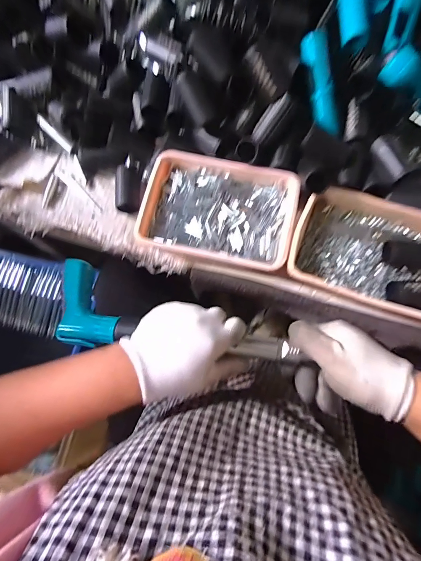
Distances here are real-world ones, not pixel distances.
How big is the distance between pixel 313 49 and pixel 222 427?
448 mm

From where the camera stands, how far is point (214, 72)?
394 mm

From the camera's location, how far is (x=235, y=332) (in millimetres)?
308

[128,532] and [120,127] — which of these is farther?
[120,127]

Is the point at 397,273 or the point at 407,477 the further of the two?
the point at 407,477

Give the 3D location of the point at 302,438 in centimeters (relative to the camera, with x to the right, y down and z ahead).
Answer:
(8.9, 15.3, 29.9)

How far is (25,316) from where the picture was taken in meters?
0.720

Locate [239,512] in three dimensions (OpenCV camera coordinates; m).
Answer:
(0.019, 0.151, 0.202)

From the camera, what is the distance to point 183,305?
317 mm

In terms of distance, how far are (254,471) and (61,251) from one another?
0.500 m

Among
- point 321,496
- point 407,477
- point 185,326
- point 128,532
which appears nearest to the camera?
point 128,532

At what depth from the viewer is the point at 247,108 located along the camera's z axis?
413 mm

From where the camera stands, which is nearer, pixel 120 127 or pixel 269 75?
pixel 269 75

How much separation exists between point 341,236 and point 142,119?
1.047 ft

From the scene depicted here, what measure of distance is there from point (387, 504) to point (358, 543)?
82.8 centimetres

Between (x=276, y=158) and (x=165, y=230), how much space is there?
6.94 inches

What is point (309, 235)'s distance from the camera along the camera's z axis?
42.4 cm

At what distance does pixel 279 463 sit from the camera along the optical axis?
0.260 metres

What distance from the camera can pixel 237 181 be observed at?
1.433 feet

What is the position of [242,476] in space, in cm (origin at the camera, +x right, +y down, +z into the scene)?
(2.5, 15.3, 24.2)

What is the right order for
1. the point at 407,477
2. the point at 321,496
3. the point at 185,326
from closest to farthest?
the point at 321,496 → the point at 185,326 → the point at 407,477

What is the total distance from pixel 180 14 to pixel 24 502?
58.4 centimetres

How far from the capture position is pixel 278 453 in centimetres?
27.6
